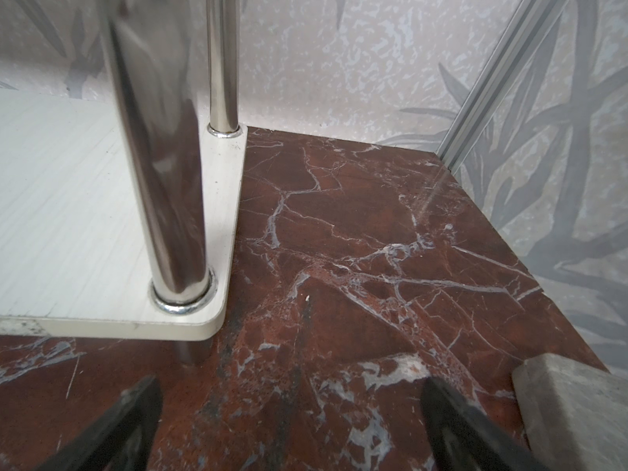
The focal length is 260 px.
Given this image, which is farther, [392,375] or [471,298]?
[471,298]

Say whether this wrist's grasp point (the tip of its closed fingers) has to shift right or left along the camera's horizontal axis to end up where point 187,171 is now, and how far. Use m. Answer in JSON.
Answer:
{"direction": "left", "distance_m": 0.033}

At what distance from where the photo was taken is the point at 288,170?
33.5cm

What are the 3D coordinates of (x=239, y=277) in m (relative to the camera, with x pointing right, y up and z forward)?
(-0.062, -0.032, 0.212)

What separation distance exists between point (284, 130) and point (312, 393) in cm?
38.0

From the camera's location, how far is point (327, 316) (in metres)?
0.21

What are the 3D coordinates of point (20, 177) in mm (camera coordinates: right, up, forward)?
(-178, 33, 144)

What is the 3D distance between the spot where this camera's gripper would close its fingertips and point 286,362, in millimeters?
88

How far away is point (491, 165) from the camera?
1.433 ft

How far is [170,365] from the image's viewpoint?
15.7cm

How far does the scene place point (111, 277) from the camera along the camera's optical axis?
0.12 m

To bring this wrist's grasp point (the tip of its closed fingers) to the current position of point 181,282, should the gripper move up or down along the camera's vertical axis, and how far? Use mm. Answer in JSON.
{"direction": "up", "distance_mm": 33}

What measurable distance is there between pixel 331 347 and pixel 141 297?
0.423 ft

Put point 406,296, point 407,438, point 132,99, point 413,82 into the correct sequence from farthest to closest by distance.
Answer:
point 413,82, point 406,296, point 407,438, point 132,99

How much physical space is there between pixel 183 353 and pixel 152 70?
6.19 inches

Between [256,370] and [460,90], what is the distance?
0.48m

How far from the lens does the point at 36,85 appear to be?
344 mm

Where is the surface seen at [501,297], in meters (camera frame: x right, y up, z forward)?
(0.175, -0.055, 0.270)

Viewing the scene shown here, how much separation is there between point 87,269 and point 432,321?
0.24m

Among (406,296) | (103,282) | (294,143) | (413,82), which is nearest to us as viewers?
(103,282)

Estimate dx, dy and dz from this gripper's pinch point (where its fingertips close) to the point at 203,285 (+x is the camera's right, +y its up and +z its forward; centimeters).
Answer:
(-4.3, 3.0, 2.5)

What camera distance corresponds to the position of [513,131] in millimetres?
406

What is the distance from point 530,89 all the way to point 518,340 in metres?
0.33

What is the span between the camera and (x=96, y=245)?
0.13 meters

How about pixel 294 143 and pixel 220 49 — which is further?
pixel 294 143

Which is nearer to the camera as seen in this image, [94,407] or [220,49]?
[94,407]

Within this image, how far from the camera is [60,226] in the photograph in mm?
129
